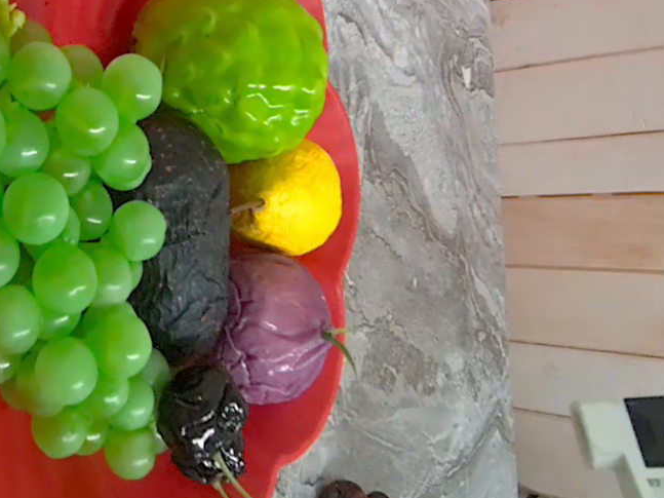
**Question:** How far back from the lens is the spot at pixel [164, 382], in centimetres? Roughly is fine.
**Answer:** 25 cm.

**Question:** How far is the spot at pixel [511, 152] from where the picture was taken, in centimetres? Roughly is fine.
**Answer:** 79 cm.

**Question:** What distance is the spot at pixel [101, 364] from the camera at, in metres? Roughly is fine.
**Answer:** 0.20 m.

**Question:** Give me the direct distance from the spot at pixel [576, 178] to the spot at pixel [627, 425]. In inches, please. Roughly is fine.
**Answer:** 15 in.

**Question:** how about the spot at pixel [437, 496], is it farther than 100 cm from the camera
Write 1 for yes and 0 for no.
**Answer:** 0

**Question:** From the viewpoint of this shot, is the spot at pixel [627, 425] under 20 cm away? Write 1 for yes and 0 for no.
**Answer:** 0

